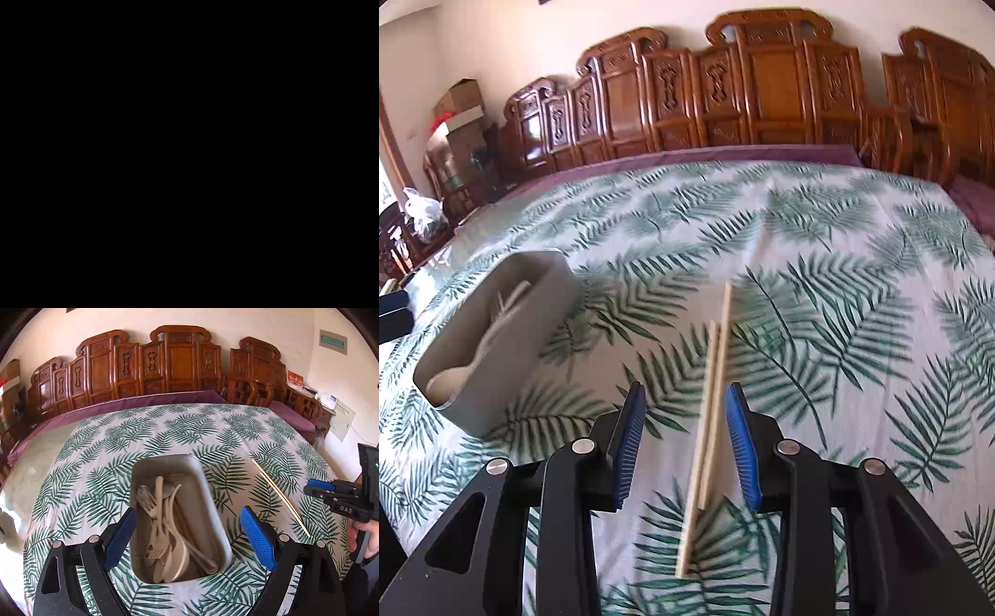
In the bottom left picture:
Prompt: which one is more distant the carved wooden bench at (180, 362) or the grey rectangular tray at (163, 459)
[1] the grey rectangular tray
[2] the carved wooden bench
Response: [2] the carved wooden bench

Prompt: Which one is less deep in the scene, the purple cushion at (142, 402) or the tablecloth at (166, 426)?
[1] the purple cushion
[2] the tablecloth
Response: [2] the tablecloth

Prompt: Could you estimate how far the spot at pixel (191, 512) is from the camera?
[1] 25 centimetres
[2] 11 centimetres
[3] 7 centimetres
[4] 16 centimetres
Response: [1] 25 centimetres

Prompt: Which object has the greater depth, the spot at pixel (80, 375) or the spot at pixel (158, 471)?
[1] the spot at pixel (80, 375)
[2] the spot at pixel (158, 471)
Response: [1] the spot at pixel (80, 375)

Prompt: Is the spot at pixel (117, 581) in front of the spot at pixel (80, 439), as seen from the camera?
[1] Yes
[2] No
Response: [1] Yes

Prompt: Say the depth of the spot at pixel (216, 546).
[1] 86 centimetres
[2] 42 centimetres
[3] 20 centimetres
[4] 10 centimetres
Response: [3] 20 centimetres

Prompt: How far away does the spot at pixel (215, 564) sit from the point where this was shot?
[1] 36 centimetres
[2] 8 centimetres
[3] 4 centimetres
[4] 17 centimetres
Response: [4] 17 centimetres

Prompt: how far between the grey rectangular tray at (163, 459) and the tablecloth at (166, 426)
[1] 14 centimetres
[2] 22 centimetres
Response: [2] 22 centimetres

